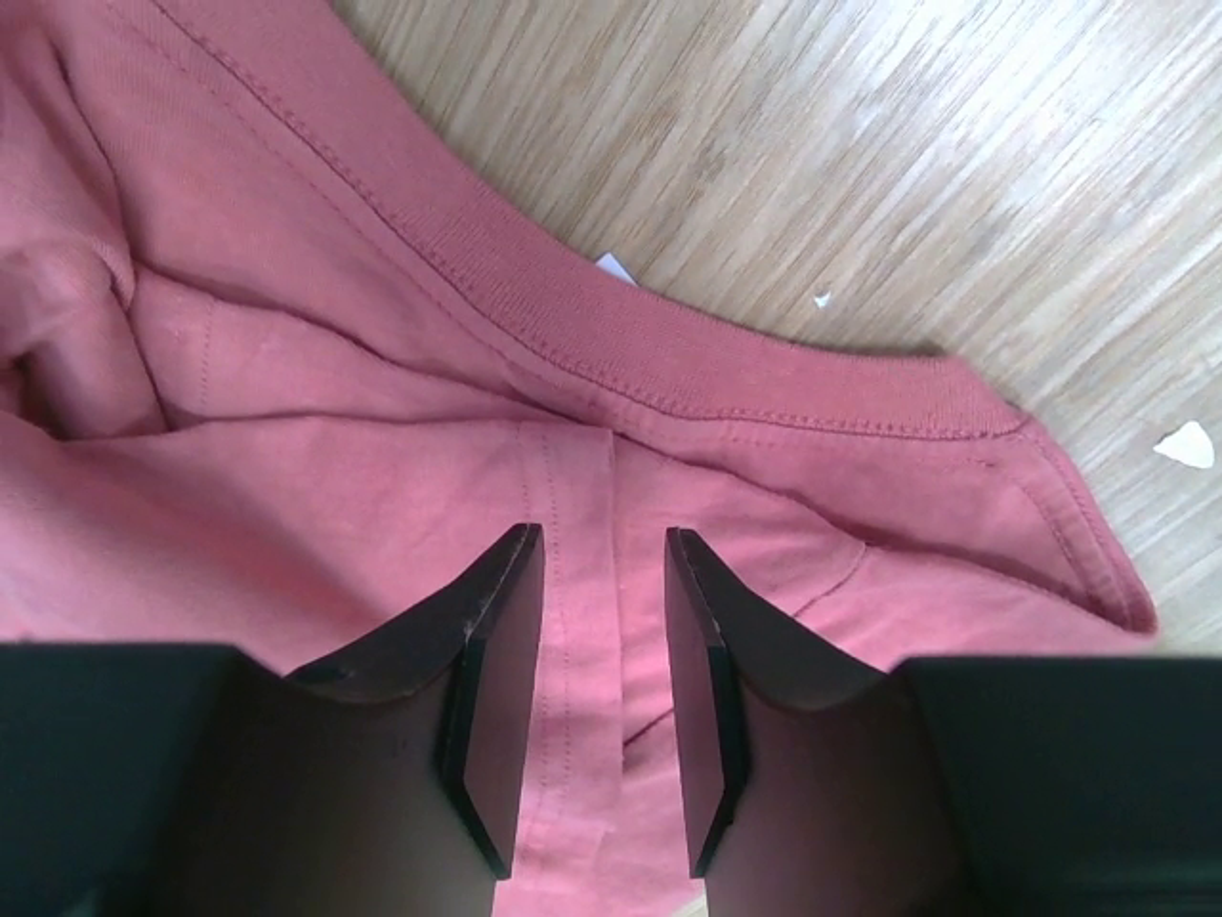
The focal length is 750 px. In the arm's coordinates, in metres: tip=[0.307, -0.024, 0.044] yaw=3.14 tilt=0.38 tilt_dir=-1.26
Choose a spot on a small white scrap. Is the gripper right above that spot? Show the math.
Small white scrap: at (1190, 447)
Spot straight below the gripper: (615, 482)
Gap right in the image ~ 0.126 m
Gap up in the image ~ 0.010 m
Image right, in the arm's axes = (cos(yaw), sin(yaw)) = (cos(3.14), sin(3.14)) = (-1.000, 0.002)
Image up, in the arm's axes = (-sin(yaw), cos(yaw)) = (-0.002, -1.000)
Move = gap right * image right + gap up * image up = 0.126 * (-1.000, 0.002) + 0.010 * (-0.002, -1.000) = (-0.126, -0.010) m
Goal = tip + move = (0.307, -0.024) + (-0.126, -0.010) = (0.181, -0.034) m
Distance to move = sqrt((-0.126)**2 + (-0.010)**2) = 0.126 m
Lined up (within 0.02 m)? 0.126 >= 0.02, so no
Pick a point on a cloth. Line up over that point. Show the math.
Cloth: at (302, 363)
Spot straight below the gripper: (615, 482)
Gap right in the image ~ -0.068 m
Gap up in the image ~ 0.027 m
Image right, in the arm's axes = (cos(yaw), sin(yaw)) = (cos(3.14), sin(3.14)) = (-1.000, 0.002)
Image up, in the arm's axes = (-sin(yaw), cos(yaw)) = (-0.002, -1.000)
Move = gap right * image right + gap up * image up = -0.068 * (-1.000, 0.002) + 0.027 * (-0.002, -1.000) = (0.068, -0.027) m
Goal = tip + move = (0.307, -0.024) + (0.068, -0.027) = (0.375, -0.051) m
Distance to move = sqrt(0.068**2 + (-0.027)**2) = 0.073 m
Lined up already (within 0.02 m)? 0.073 >= 0.02, so no
